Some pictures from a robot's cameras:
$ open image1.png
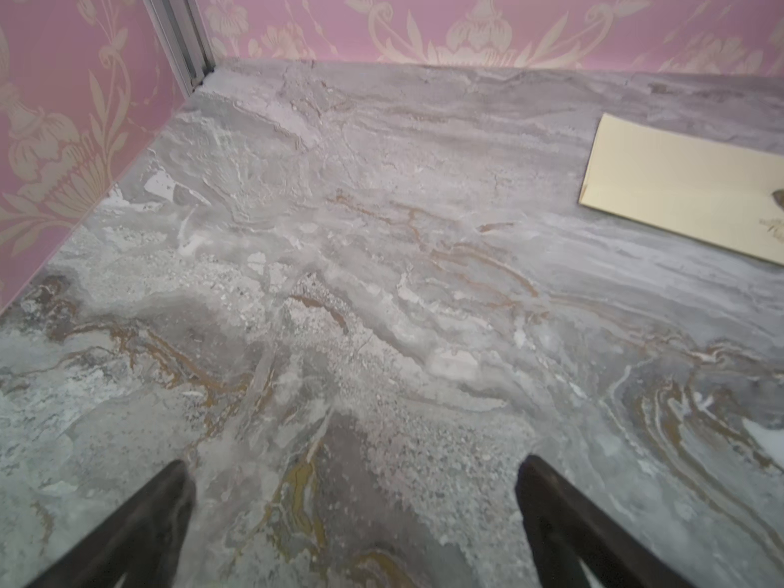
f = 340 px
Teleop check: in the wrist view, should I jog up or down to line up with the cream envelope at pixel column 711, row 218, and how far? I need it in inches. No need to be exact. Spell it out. up: one inch
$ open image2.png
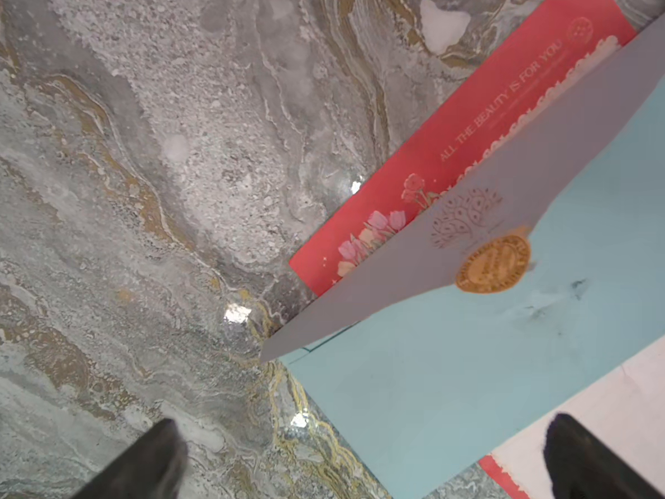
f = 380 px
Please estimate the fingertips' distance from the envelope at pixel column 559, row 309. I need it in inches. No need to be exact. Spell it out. five inches
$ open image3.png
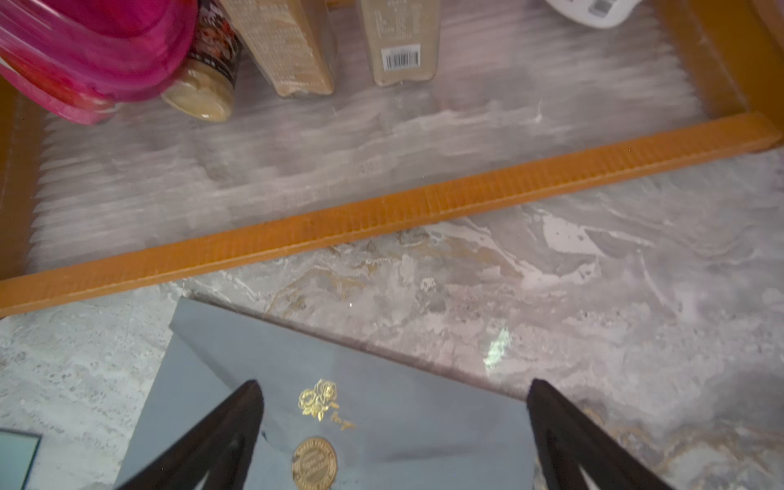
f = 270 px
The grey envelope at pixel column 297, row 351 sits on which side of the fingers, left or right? left
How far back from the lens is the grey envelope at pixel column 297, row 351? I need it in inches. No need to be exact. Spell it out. six inches
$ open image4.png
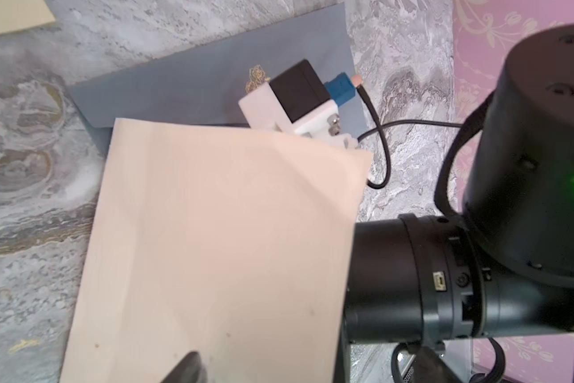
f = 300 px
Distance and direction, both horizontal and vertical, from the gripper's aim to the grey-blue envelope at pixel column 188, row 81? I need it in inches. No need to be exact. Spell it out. left: three inches, up: three inches
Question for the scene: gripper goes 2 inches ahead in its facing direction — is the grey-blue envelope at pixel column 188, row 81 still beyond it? yes
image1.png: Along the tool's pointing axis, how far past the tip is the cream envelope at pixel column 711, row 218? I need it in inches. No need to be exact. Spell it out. five inches
